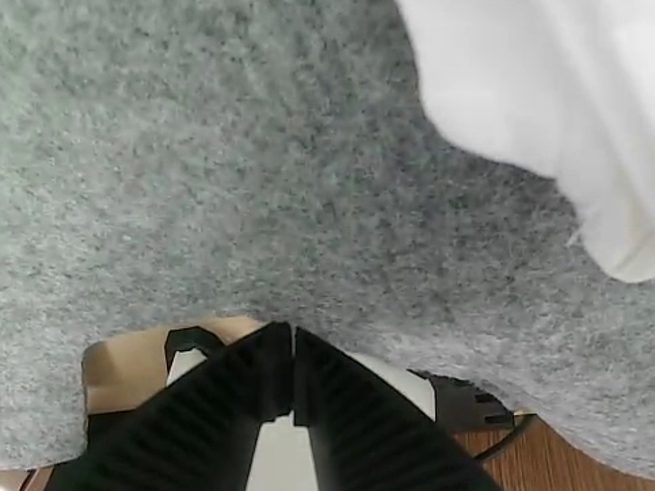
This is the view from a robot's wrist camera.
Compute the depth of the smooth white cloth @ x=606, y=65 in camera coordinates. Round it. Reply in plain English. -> The z-distance from the camera to the smooth white cloth @ x=606, y=65 is 7 cm.
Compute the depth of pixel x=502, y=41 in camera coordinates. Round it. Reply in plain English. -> The z-distance from the camera to pixel x=502, y=41 is 7 cm.
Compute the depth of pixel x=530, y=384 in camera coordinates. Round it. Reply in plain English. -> The z-distance from the camera to pixel x=530, y=384 is 19 cm.
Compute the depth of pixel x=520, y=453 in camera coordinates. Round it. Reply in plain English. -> The z-distance from the camera to pixel x=520, y=453 is 38 cm.
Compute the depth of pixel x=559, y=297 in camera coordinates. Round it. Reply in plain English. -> The z-distance from the camera to pixel x=559, y=297 is 17 cm.
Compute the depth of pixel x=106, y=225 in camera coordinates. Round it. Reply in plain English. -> The z-distance from the camera to pixel x=106, y=225 is 19 cm.
